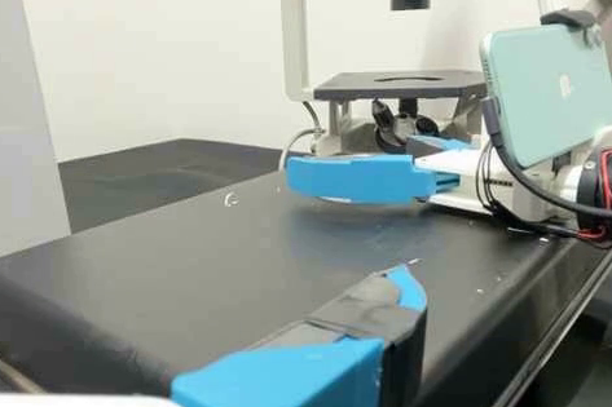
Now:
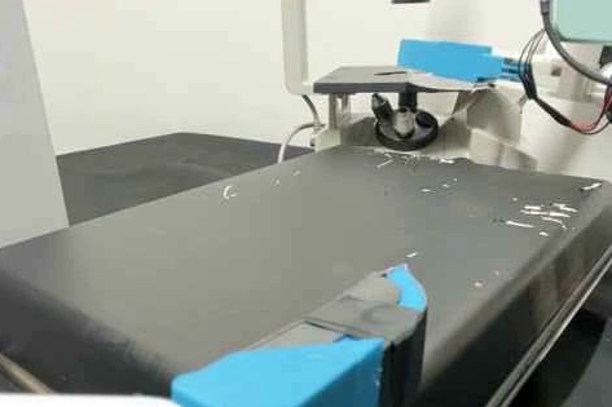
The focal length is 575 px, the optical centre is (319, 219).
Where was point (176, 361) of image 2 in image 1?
[178, 364]
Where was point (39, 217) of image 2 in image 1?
[40, 226]
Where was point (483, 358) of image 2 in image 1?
[484, 364]
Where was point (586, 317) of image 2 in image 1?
[587, 321]
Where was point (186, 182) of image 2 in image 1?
[187, 189]
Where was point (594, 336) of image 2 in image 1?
[595, 341]
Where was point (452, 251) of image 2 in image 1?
[453, 257]
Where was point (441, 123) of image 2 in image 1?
[442, 128]
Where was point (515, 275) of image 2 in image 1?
[516, 281]
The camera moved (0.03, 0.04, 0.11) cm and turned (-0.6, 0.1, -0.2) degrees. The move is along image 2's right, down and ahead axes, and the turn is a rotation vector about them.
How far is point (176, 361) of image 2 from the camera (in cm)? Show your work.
Same point in image 1: (178, 364)
Lens distortion: small
With the camera's turn undone = (178, 364) rotated by (0.6, -0.1, 0.2) degrees = (177, 357)
Disparity in y = 357 - 361 = -4 px, too small to triangulate
Depth by eye ≈ 20.1 cm
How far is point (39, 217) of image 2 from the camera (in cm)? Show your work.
Same point in image 1: (40, 226)
Lens distortion: small
With the camera's turn undone = (40, 226) rotated by (0.6, -0.1, 0.2) degrees = (39, 219)
Disparity in y = 219 - 217 = 2 px, too small to triangulate
Depth by eye ≈ 34.9 cm
